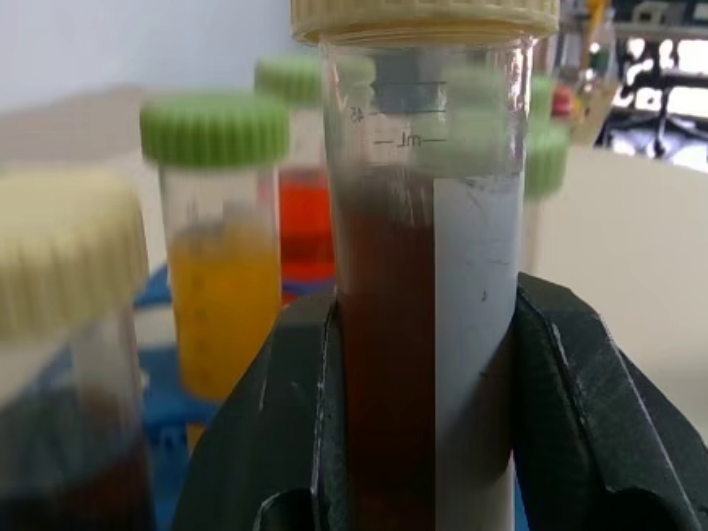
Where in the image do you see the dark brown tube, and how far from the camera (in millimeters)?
(411, 335), 76 millimeters

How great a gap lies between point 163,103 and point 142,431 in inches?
2.84

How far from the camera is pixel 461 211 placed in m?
0.073

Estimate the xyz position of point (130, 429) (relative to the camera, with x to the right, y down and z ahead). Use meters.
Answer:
(-0.038, 0.028, 0.109)

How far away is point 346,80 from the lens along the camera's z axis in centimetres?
7.5

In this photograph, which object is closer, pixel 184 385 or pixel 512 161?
pixel 512 161

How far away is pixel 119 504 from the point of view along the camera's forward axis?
11.1 centimetres

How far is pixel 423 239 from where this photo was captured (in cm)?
7.3

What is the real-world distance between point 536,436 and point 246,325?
10.4 centimetres

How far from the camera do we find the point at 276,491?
58 millimetres

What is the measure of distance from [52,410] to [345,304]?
5.0 cm

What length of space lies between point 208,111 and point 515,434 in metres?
0.094

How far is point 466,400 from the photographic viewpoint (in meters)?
0.078

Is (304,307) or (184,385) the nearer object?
(304,307)

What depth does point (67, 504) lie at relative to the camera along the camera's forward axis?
0.105 m

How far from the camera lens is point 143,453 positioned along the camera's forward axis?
0.379 feet

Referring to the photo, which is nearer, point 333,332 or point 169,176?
point 333,332

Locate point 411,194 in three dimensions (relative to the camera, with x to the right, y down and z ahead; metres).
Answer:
(0.007, -0.008, 0.072)
